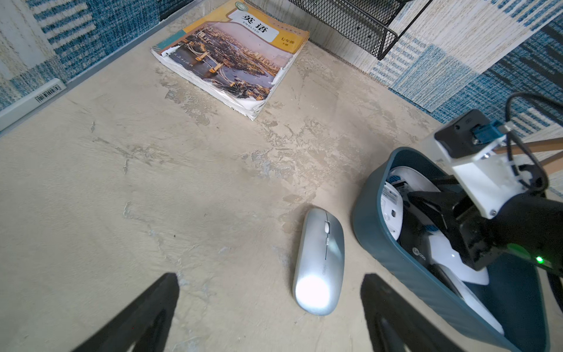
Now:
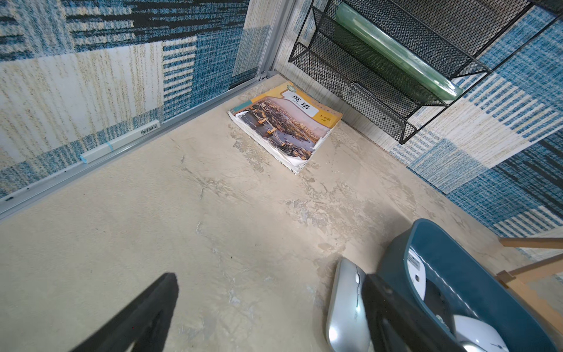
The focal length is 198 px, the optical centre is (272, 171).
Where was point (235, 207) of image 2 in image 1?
[174, 175]
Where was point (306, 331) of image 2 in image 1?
[272, 294]
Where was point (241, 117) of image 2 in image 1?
[170, 55]
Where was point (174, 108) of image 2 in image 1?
[80, 59]
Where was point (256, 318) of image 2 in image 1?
[211, 295]
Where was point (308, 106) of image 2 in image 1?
[265, 29]
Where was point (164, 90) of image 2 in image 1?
[45, 30]
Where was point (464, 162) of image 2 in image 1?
[453, 71]
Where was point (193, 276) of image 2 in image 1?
[125, 268]
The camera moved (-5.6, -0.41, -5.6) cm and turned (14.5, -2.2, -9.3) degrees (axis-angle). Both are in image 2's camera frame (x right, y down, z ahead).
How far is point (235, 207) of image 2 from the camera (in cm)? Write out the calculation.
In image 1: (174, 175)
Lens distortion: small
Corrected for the turn = (174, 175) rotated by (-14.5, 2.2, 9.3) degrees = (177, 210)
Disparity in x = 177 − 235 = -58 px
Pixels from centre = 177 − 272 = -95 px
Depth = (focal length × move right − pixels from centre × move ahead) ÷ disparity = (198 × (-5.6) − (-95) × (-5.6)) ÷ (-58) = (-1108.8 − 532) ÷ (-58) = -1640.8 ÷ (-58) = 28.3 cm
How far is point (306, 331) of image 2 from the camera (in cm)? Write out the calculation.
In image 1: (272, 294)
Lens distortion: small, but non-square pixels can throw off triangulation
Depth ≈ 22.9 cm
